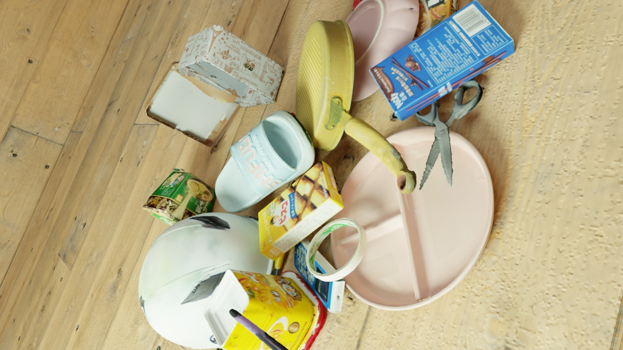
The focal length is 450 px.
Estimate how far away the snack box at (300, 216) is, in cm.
64.8
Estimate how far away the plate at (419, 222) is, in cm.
54.4
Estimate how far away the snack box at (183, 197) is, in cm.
93.1
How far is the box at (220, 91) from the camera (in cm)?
92.7
